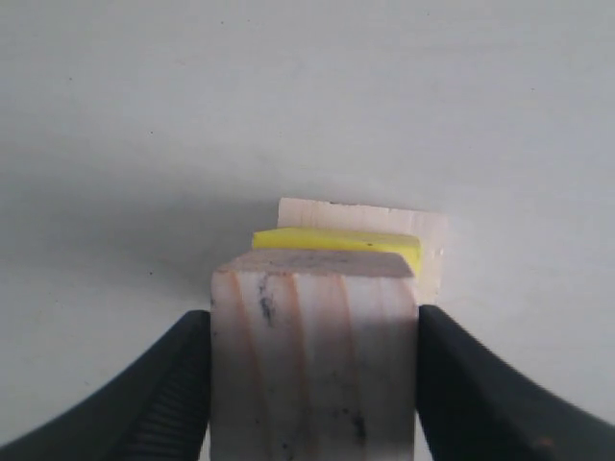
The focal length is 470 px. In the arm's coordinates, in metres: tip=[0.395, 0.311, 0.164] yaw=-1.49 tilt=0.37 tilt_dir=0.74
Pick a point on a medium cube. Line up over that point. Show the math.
Medium cube: at (315, 355)
Where the gripper would land: (311, 345)
Error right in the image ≈ 0.003 m
Error up in the image ≈ 0.002 m
Image right, in the arm's axes = (cos(yaw), sin(yaw)) = (cos(-1.49), sin(-1.49)) = (0.081, -0.997)
Image up, in the arm's axes = (-sin(yaw), cos(yaw)) = (0.997, 0.081)
Move = error right × image right + error up × image up = 0.003 × (0.081, -0.997) + 0.002 × (0.997, 0.081) = (0.002, -0.003) m
Goal = tip + move = (0.395, 0.311) + (0.002, -0.003) = (0.397, 0.308) m
Length of the move = √(0.002² + (-0.003)²) = 0.004 m
Already lined up (within 0.02 m)? 0.004 < 0.02, so yes
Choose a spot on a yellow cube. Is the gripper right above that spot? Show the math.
Yellow cube: at (336, 241)
Where the gripper would land: (311, 345)
Error right in the image ≈ -0.001 m
Error up in the image ≈ 0.020 m
Image right, in the arm's axes = (cos(yaw), sin(yaw)) = (cos(-1.49), sin(-1.49)) = (0.081, -0.997)
Image up, in the arm's axes = (-sin(yaw), cos(yaw)) = (0.997, 0.081)
Move = error right × image right + error up × image up = -0.001 × (0.081, -0.997) + 0.020 × (0.997, 0.081) = (0.020, 0.003) m
Goal = tip + move = (0.395, 0.311) + (0.020, 0.003) = (0.415, 0.314) m
Length of the move = √(0.020² + 0.003²) = 0.02022 m
Lined up (within 0.02 m)? 0.02022 ≥ 0.02, so no
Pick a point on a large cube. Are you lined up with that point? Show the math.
Large cube: at (433, 251)
Where the gripper would land: (311, 345)
Error right in the image ≈ 0.035 m
Error up in the image ≈ 0.011 m
Image right, in the arm's axes = (cos(yaw), sin(yaw)) = (cos(-1.49), sin(-1.49)) = (0.081, -0.997)
Image up, in the arm's axes = (-sin(yaw), cos(yaw)) = (0.997, 0.081)
Move = error right × image right + error up × image up = 0.035 × (0.081, -0.997) + 0.011 × (0.997, 0.081) = (0.014, -0.034) m
Goal = tip + move = (0.395, 0.311) + (0.014, -0.034) = (0.409, 0.277) m
Length of the move = √(0.014² + (-0.034)²) = 0.037 m
Lined up (within 0.02 m)? 0.037 ≥ 0.02, so no
